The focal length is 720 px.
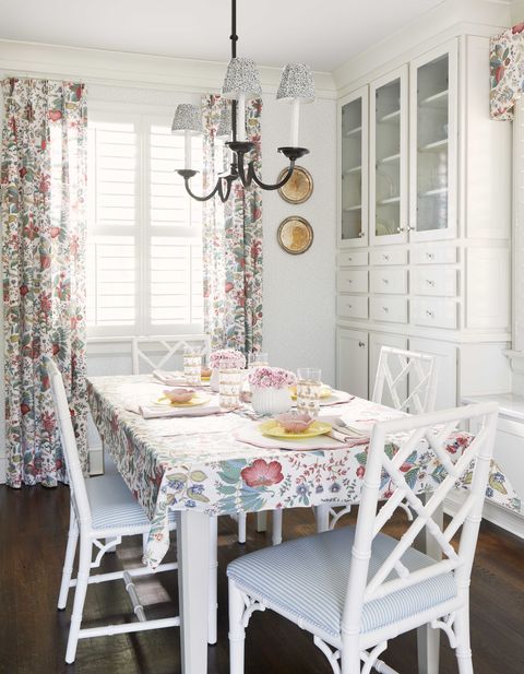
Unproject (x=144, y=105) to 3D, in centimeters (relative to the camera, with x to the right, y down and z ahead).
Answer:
(-74, -145, 449)

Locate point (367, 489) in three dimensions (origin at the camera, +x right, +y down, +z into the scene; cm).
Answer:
(23, 33, 155)

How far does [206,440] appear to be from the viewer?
214 cm

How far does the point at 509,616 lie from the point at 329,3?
9.63 feet

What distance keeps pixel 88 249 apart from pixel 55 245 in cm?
23

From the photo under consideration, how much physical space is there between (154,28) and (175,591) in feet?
9.65

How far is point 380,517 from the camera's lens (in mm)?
1589

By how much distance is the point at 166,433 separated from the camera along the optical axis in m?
2.24

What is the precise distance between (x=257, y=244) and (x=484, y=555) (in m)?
2.40

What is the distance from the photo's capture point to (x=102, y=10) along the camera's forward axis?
3.69 m

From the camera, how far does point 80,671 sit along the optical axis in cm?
228

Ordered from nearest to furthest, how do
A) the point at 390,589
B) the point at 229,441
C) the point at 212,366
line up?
the point at 390,589 → the point at 229,441 → the point at 212,366

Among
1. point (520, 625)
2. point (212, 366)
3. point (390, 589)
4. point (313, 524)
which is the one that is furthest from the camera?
point (313, 524)

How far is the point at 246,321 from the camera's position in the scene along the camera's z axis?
4691mm

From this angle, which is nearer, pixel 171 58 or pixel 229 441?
pixel 229 441

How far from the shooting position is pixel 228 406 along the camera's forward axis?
2623 millimetres

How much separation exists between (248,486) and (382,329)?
2604mm

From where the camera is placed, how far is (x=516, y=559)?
314 cm

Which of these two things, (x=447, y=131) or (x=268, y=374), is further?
(x=447, y=131)

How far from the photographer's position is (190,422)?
2418mm

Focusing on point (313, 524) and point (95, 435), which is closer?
point (313, 524)

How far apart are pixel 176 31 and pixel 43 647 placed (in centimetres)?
318

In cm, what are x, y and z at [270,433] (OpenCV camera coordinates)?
(2, 29, 215)
